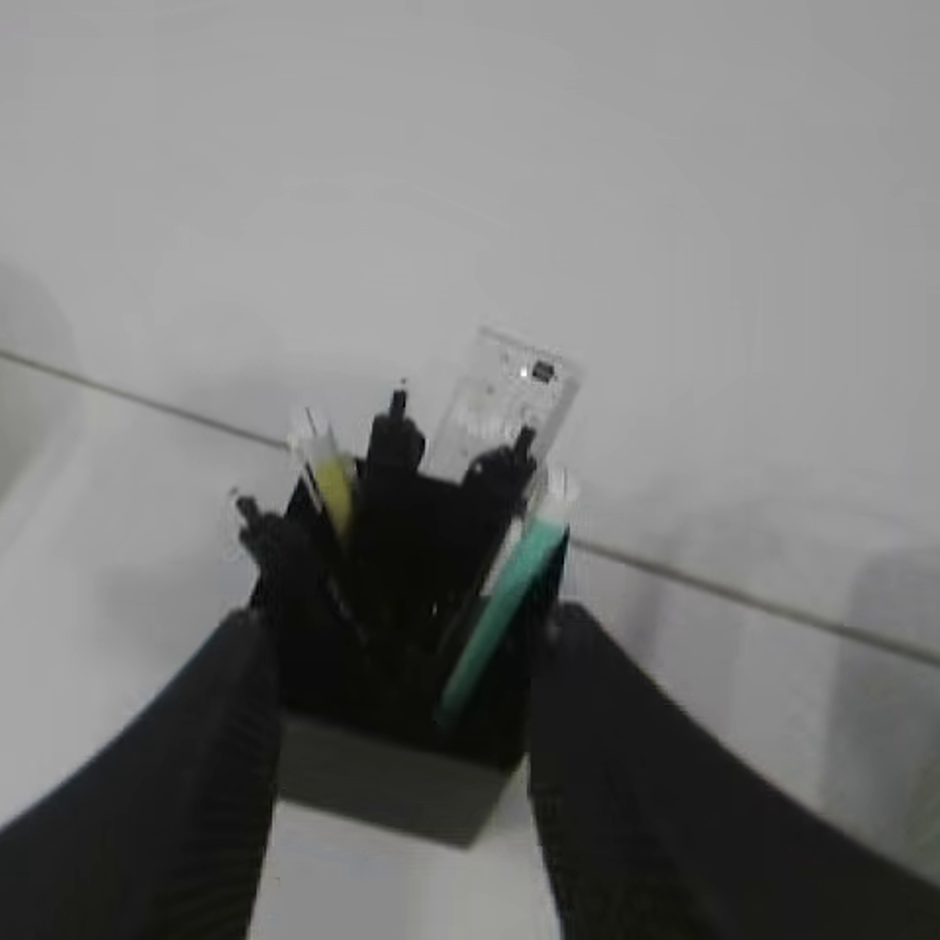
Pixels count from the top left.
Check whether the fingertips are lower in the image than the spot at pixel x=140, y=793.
no
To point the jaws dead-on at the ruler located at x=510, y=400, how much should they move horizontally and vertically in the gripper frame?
3.1 centimeters right and 2.1 centimeters down
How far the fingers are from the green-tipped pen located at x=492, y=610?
14.6 centimeters
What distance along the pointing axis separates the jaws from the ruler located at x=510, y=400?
12.7 centimeters
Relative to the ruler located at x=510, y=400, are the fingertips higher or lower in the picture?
lower
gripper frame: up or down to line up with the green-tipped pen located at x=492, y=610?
down
